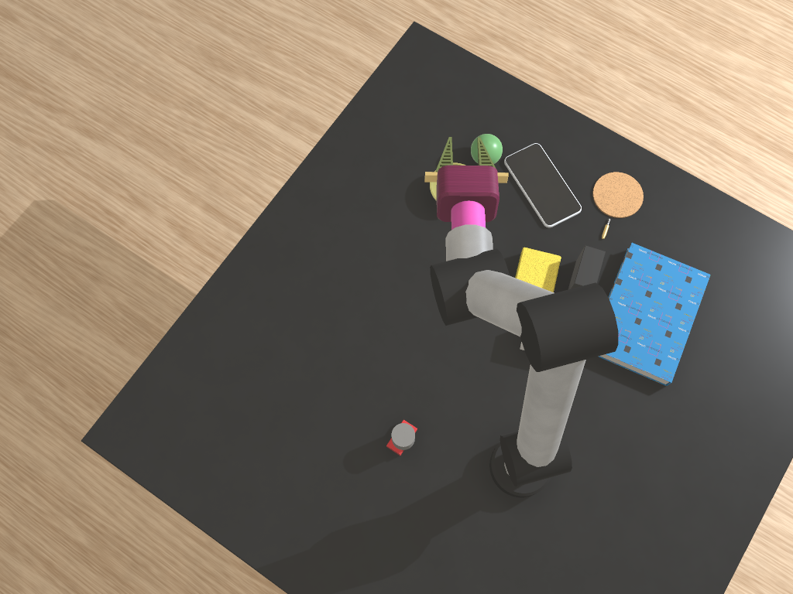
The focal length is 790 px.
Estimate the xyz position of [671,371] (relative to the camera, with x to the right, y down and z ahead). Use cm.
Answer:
(44.5, 12.1, 128.5)

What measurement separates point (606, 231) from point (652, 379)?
268 mm

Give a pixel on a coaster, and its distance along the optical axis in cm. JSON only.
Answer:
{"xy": [618, 195], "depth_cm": 141.1}

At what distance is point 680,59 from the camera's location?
2.364 meters

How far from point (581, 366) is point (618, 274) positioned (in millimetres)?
578

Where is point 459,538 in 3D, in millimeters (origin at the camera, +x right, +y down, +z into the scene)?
(98, 375, 1229)

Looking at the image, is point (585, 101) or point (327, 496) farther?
point (585, 101)

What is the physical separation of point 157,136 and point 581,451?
5.218 feet

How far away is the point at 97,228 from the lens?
7.224 feet

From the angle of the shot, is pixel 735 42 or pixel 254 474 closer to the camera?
pixel 254 474

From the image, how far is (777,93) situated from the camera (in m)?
2.323

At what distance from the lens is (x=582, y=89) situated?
7.656 ft

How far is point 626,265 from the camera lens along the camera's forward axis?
134.4 cm

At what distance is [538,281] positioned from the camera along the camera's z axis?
1.333 m

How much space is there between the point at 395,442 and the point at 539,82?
1.470m

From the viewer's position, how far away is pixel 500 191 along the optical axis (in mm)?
1420

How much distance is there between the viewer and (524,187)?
1413mm

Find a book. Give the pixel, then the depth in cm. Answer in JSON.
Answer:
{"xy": [653, 312], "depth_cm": 131.7}

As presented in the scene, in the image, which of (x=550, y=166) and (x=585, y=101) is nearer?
(x=550, y=166)
